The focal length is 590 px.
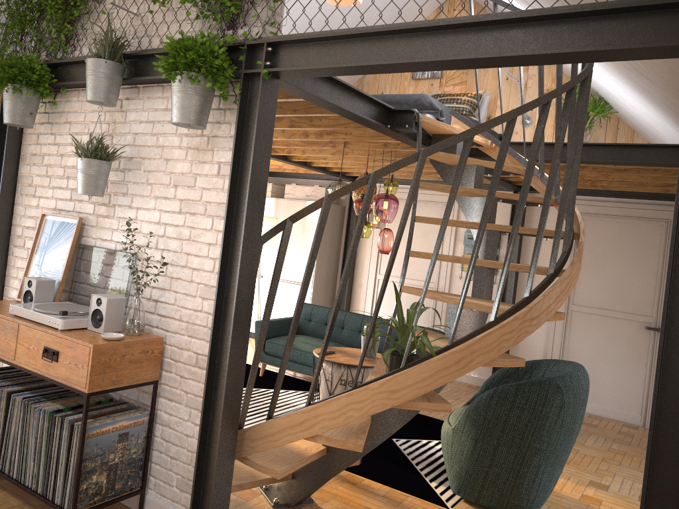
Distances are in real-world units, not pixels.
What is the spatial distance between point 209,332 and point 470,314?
1.46m

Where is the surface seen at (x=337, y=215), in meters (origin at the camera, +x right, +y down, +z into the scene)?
(-0.03, -0.20, 8.04)

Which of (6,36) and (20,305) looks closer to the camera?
(20,305)

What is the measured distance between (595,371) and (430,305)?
80.1 inches

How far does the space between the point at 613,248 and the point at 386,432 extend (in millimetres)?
4239

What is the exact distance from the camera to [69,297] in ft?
11.7

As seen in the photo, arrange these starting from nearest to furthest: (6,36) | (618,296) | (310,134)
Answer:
(6,36), (310,134), (618,296)

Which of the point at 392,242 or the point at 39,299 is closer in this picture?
the point at 39,299

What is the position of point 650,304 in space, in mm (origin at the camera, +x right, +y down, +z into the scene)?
(3237, 782, 6122)

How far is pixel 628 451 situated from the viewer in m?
5.20

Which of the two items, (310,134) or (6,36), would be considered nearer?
(6,36)

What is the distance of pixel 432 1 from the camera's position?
7.46 meters

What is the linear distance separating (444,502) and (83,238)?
281 cm

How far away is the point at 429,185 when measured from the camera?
3862 millimetres

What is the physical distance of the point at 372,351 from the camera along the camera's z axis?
495 cm

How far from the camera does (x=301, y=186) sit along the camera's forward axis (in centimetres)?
800

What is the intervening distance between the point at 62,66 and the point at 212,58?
156cm

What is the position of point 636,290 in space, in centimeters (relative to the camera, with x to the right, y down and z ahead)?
(313, 64, 620)

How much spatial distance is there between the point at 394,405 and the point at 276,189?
5.85m

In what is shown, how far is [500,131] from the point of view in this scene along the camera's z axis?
23.2 feet

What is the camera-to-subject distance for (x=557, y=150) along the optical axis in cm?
309

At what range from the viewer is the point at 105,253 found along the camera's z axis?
348cm

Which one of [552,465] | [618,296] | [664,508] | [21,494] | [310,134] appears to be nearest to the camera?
[664,508]
